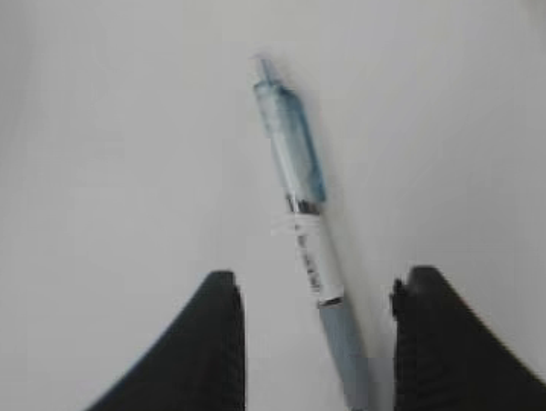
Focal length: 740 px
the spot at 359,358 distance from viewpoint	27.6 centimeters
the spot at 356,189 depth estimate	27.9 centimeters
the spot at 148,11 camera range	29.2 centimeters
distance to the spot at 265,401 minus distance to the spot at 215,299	18.4 centimeters
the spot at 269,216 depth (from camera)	28.6 centimeters
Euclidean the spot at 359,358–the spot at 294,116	9.1 centimeters
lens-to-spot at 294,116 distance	27.5 centimeters
